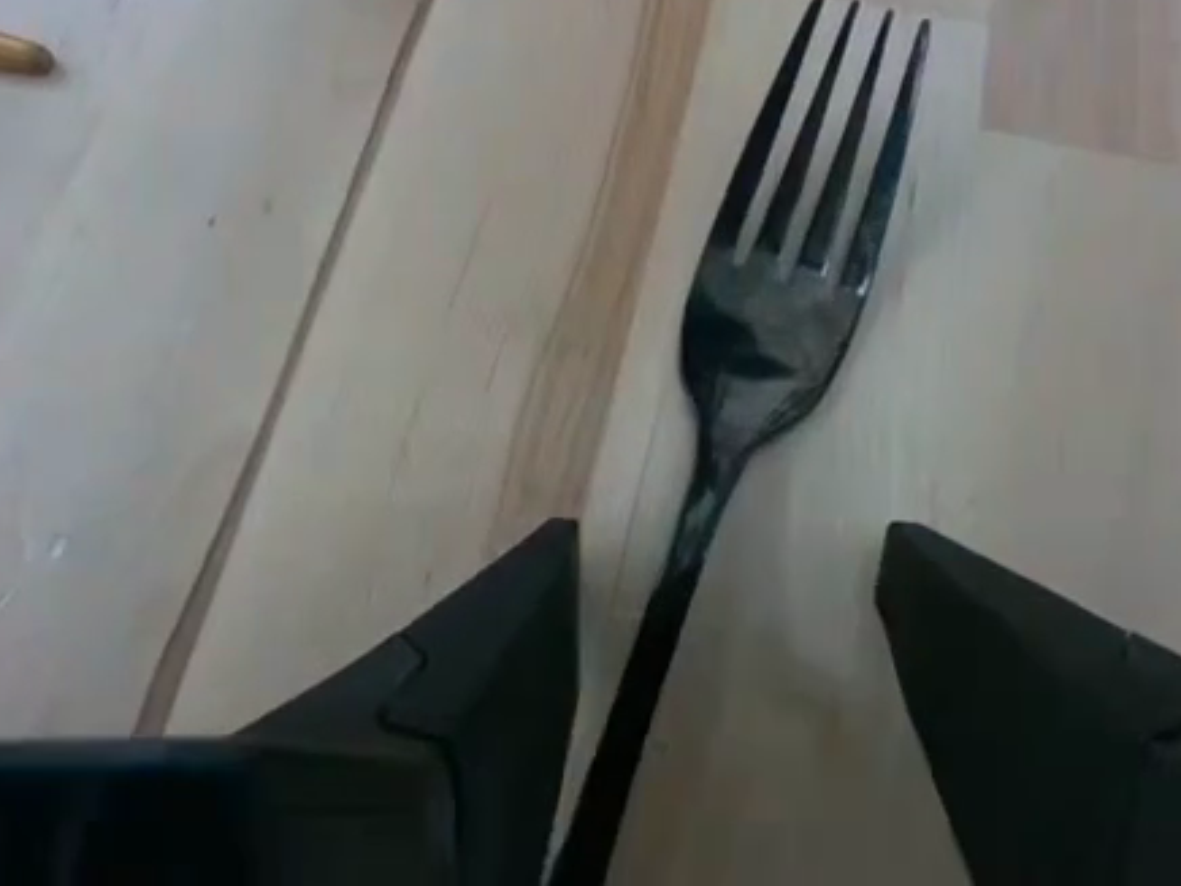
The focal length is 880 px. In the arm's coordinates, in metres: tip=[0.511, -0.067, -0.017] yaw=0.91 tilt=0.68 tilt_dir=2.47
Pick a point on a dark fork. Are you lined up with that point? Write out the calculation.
Dark fork: at (759, 348)
Going straight down, the gripper lands at: (739, 559)
Offset right in the image ≈ 0.003 m
Offset up in the image ≈ 0.026 m
Image right, in the arm's axes = (cos(yaw), sin(yaw)) = (cos(0.91), sin(0.91)) = (0.614, 0.790)
Image up, in the arm's axes = (-sin(yaw), cos(yaw)) = (-0.790, 0.614)
Move = offset right × image right + offset up × image up = 0.003 × (0.614, 0.790) + 0.026 × (-0.790, 0.614) = (-0.019, 0.018) m
Goal = tip + move = (0.511, -0.067) + (-0.019, 0.018) = (0.492, -0.049) m
Length of the move = √((-0.019)² + 0.018²) = 0.026 m
Lined up (within 0.02 m)? 0.026 ≥ 0.02, so no
